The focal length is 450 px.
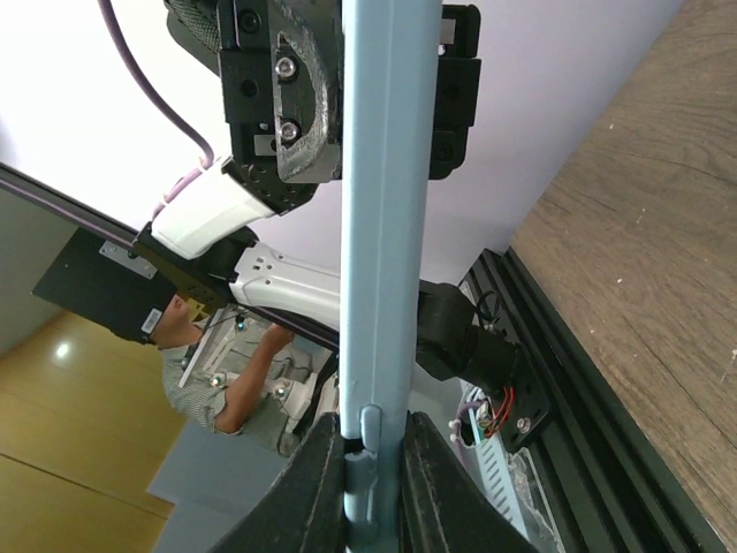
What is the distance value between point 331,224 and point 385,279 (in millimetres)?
725

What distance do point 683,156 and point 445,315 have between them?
0.28 meters

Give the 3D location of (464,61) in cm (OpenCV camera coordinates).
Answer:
(3.9, -8.5, 17.6)

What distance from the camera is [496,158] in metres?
0.72

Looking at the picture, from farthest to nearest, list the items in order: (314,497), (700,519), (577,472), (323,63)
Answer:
(577,472) → (700,519) → (323,63) → (314,497)

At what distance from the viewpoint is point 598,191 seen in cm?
53.8

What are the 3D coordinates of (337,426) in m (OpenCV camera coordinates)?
(-0.005, 0.028, 0.083)

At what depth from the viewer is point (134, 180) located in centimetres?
76.7

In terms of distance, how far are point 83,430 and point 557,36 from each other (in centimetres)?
384.3

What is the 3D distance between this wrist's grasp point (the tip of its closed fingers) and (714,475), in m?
0.29

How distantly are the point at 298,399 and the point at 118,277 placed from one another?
700 mm

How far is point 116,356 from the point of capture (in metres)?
3.53

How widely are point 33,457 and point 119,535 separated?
80.8 cm

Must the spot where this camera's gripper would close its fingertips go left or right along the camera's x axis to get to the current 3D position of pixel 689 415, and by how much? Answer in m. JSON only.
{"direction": "right", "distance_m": 0.218}

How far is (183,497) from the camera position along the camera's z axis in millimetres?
3333

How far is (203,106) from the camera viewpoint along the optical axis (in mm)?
701

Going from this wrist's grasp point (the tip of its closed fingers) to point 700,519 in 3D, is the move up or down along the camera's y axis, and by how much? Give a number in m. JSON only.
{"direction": "down", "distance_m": 0.111}

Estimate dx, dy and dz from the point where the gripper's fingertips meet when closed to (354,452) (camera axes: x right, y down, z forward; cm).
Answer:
(-0.4, -0.4, -1.9)

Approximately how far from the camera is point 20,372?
3.31 meters

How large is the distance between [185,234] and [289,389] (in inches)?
43.49

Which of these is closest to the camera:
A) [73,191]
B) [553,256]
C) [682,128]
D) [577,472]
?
[577,472]

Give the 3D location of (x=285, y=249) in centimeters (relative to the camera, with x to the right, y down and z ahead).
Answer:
(-14.8, -4.9, 82.1)

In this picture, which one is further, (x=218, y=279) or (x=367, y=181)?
(x=218, y=279)

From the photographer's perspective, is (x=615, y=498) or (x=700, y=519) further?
(x=615, y=498)

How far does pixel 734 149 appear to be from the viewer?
1.235ft

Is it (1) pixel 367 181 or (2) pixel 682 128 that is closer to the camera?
(1) pixel 367 181

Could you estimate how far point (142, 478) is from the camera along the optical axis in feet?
10.79
